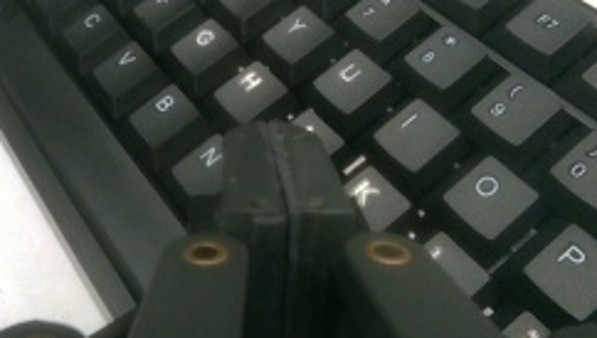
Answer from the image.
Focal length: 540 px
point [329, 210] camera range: 0.076 m
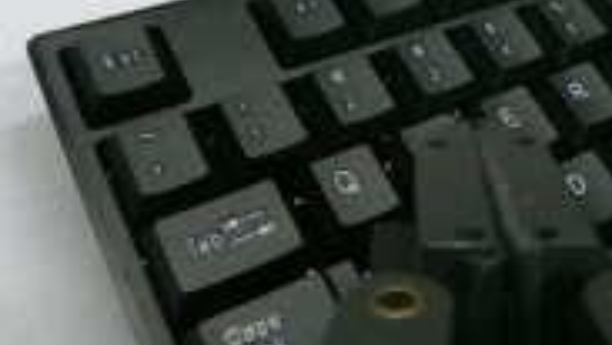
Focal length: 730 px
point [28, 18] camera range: 0.173 m
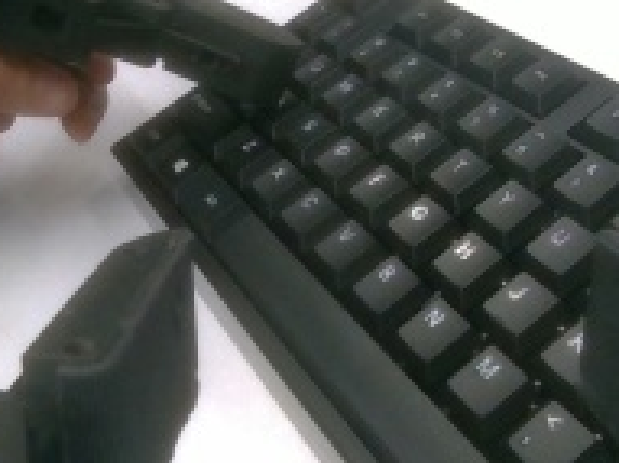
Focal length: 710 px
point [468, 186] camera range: 0.192 m
